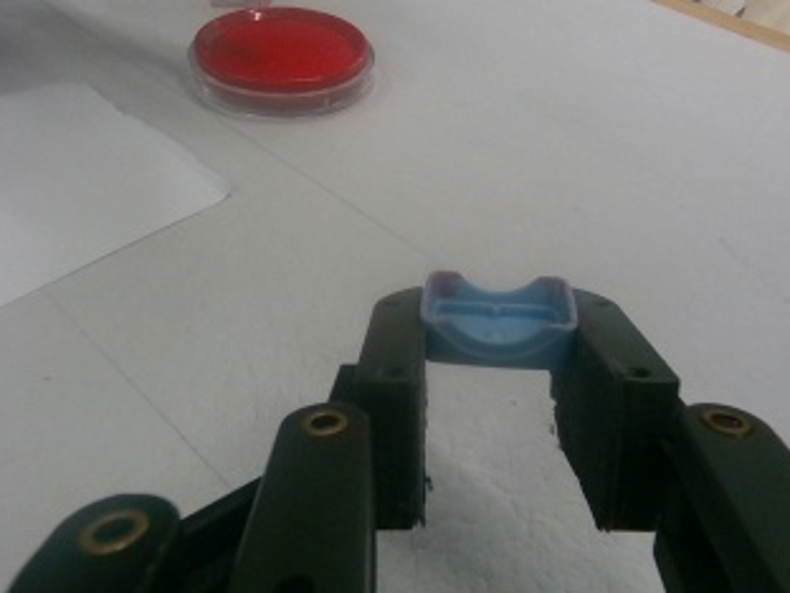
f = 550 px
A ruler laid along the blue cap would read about 0.023 metres.
